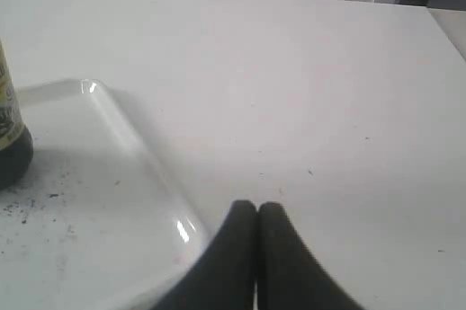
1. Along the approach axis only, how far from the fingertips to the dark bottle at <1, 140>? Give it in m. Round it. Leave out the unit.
0.18
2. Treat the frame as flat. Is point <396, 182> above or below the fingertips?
above
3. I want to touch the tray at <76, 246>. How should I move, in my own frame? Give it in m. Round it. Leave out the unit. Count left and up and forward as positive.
(0.12, -0.11, 0.14)
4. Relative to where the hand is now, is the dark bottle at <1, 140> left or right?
left
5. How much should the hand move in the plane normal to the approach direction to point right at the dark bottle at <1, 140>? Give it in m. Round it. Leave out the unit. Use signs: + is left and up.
(0.17, -0.05)
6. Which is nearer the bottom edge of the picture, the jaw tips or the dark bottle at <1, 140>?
the jaw tips
